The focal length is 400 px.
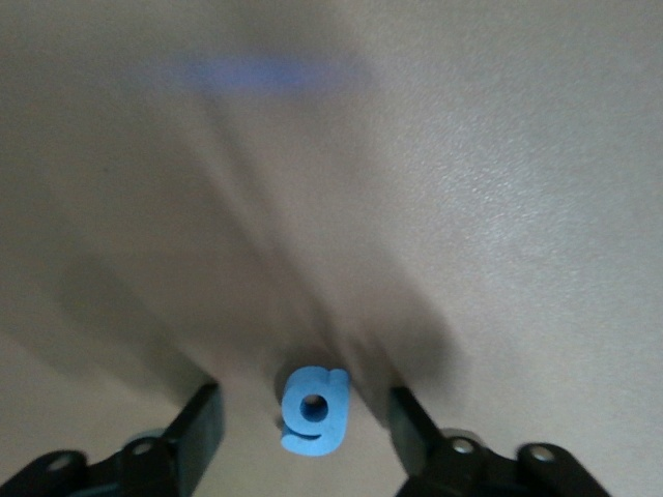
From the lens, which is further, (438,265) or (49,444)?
(49,444)

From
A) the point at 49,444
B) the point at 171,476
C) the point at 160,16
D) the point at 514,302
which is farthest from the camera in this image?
the point at 49,444

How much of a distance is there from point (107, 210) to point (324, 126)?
77 millimetres

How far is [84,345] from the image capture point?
14.6 cm

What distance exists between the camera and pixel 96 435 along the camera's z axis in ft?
0.514

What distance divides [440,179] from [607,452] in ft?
0.413

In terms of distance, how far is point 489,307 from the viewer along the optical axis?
5.42 inches

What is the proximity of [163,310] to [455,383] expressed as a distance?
0.108 metres

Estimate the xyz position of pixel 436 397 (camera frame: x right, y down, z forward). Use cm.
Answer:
(3.8, 5.4, 14.8)

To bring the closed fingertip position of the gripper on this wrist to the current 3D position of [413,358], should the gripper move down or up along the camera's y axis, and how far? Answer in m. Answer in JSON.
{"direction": "up", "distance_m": 0.021}

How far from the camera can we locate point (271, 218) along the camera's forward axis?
131 millimetres

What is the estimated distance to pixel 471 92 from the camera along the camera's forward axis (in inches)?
4.69

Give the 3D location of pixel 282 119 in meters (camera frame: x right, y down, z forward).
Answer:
(-0.016, -0.040, 0.123)

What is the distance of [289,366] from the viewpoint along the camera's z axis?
14.6cm

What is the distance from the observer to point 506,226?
0.426 feet

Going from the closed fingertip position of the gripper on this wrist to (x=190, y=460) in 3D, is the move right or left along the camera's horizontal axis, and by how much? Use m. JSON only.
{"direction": "left", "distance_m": 0.033}

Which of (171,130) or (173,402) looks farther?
(173,402)

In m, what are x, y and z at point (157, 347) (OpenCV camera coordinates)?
(-0.064, 0.035, 0.145)

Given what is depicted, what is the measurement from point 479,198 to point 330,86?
0.190 feet

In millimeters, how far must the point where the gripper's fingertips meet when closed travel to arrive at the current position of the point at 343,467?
31

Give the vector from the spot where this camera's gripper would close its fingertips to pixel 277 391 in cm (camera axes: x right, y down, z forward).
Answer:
(-1.0, -0.7, -1.5)

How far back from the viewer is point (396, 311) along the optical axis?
0.139 metres

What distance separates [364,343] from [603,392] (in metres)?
0.090

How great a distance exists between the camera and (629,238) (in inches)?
5.11

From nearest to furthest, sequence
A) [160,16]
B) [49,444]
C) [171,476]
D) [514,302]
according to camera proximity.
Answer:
[171,476] < [160,16] < [514,302] < [49,444]

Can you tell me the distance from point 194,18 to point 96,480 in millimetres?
130
